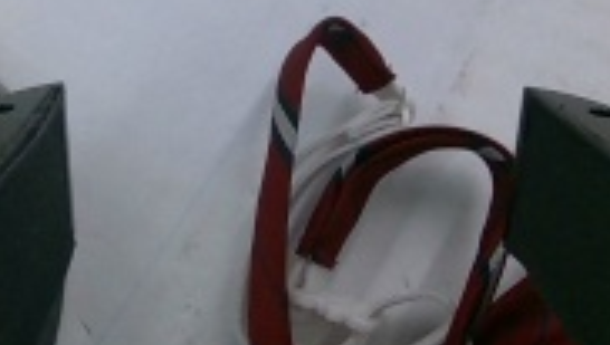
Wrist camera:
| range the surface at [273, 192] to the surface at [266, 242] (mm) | 10 |
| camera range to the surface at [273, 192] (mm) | 151 |
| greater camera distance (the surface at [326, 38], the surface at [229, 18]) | surface at [229, 18] |
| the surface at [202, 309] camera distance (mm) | 164 |
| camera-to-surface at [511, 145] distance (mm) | 175 |
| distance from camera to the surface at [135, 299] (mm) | 165 |
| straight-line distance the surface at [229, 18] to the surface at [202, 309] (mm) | 76 |
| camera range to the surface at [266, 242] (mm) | 150 |
